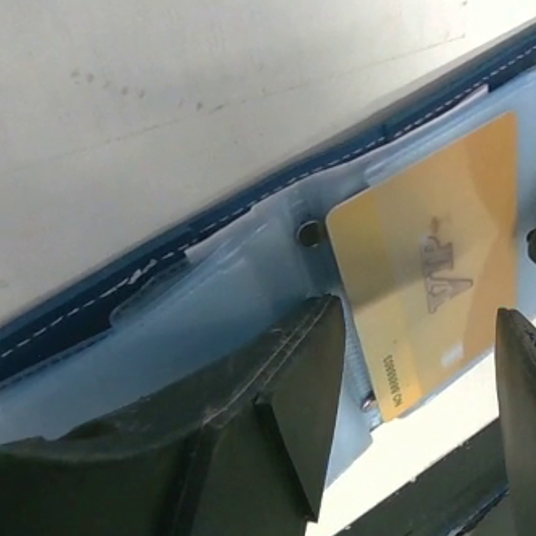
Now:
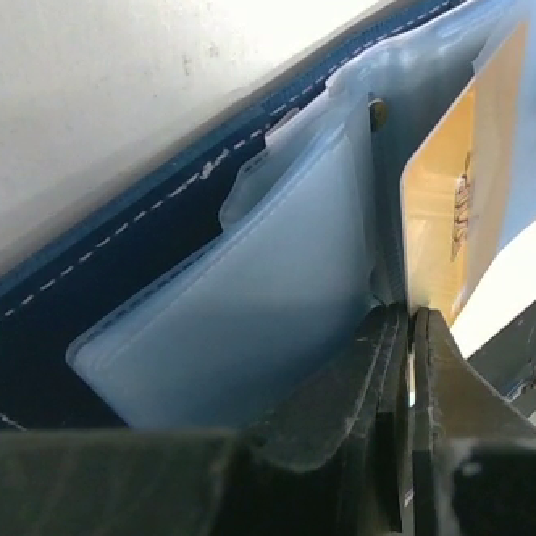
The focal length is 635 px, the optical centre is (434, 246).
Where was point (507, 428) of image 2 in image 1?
on the gripper
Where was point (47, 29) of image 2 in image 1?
out of view
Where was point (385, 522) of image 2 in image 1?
on the gripper
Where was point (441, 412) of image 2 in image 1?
on the gripper
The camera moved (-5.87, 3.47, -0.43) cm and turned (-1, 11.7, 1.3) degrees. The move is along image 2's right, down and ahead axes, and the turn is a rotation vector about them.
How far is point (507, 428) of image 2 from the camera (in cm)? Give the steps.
Match in image 1: it moves with the camera, so can't triangulate
Estimated depth ≈ 7.7 cm
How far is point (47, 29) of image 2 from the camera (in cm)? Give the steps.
Match in image 1: out of view, so can't triangulate
Estimated depth ≈ 7.2 cm
